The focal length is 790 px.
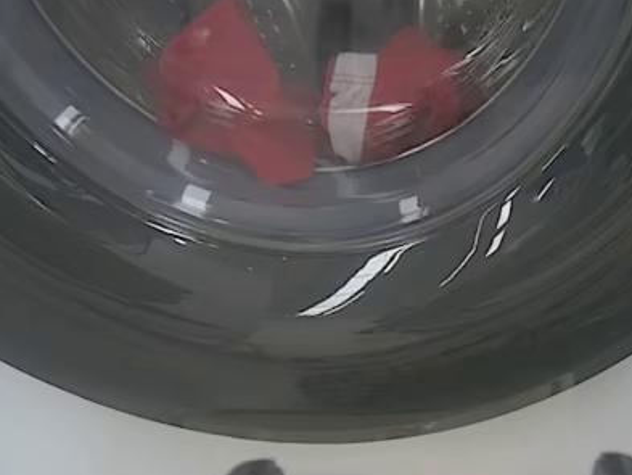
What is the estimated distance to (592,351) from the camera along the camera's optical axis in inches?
14.01

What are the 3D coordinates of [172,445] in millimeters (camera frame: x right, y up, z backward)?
(-85, -123, -464)

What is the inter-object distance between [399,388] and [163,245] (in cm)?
13.0

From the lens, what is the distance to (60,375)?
15.68 inches

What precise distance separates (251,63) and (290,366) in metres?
0.167

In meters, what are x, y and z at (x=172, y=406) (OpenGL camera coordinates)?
(-0.072, -0.086, -0.401)

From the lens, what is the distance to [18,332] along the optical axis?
1.270ft

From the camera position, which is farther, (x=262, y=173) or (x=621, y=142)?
(x=262, y=173)

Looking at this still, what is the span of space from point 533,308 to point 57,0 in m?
0.280

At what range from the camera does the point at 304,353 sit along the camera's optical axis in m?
0.379

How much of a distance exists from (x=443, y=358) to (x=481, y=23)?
0.181 meters

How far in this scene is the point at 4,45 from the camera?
0.388 metres

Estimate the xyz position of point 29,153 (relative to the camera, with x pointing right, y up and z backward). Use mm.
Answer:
(-125, 34, -384)

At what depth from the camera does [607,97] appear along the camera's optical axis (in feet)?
1.124

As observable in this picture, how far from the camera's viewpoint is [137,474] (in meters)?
0.478

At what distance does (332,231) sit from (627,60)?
15.9cm

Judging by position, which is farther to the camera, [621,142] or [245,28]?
[245,28]

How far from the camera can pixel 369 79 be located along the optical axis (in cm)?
45.4

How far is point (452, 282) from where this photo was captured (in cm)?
36.6

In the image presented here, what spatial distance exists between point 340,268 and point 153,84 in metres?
0.151
